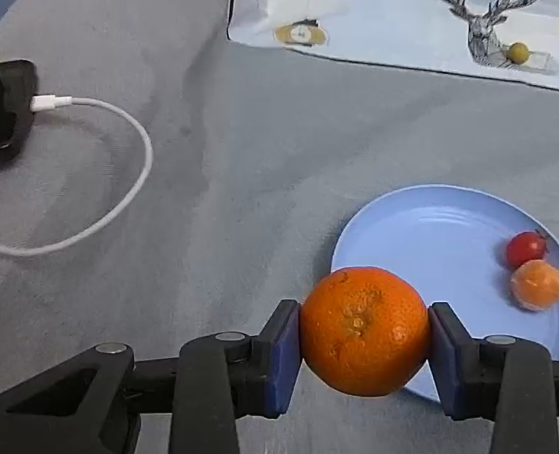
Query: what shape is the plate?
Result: The plate is round.
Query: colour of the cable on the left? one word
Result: White
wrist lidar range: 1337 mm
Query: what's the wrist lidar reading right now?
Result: 1337 mm
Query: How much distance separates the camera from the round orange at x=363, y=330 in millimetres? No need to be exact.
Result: 128
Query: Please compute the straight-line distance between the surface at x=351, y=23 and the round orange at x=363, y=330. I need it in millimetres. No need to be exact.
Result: 570
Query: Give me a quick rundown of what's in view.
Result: A dark two-fingered gripper is holding an orange fruit over the edge of a plate, which has a couple of small round items on its right side. The plate sits on a grey cloth-like surface. There's a cable plugged into a dark object on the left and a printed white sheet or cloth along the top.
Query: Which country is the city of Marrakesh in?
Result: Marrakesh is in Morocco.
